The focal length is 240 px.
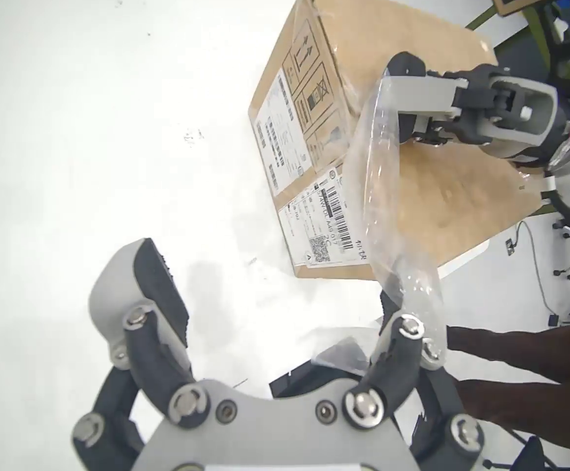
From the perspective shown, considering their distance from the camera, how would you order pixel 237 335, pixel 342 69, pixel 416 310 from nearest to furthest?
pixel 416 310, pixel 342 69, pixel 237 335

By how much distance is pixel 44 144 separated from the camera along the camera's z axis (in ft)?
0.710

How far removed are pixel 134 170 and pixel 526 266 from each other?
2.871 meters

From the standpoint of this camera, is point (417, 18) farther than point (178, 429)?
Yes

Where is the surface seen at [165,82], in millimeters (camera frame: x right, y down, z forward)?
(-145, -185, 278)

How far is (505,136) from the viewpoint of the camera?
0.504ft

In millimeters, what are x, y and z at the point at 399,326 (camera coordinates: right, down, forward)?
(42, 33, 84)

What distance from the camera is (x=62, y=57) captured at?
0.233 metres

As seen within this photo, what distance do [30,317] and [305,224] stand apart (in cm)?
28.1

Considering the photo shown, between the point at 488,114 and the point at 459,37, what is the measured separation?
8.07 inches

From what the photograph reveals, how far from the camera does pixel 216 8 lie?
0.323 m

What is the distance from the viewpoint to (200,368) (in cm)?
24.6

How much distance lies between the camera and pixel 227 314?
0.268 m

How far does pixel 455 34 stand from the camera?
0.857 feet

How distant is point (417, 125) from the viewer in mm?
179

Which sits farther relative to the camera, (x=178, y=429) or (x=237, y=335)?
(x=237, y=335)

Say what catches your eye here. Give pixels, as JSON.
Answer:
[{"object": "clear film strip", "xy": [389, 221]}]

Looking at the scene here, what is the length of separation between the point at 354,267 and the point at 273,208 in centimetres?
14.6
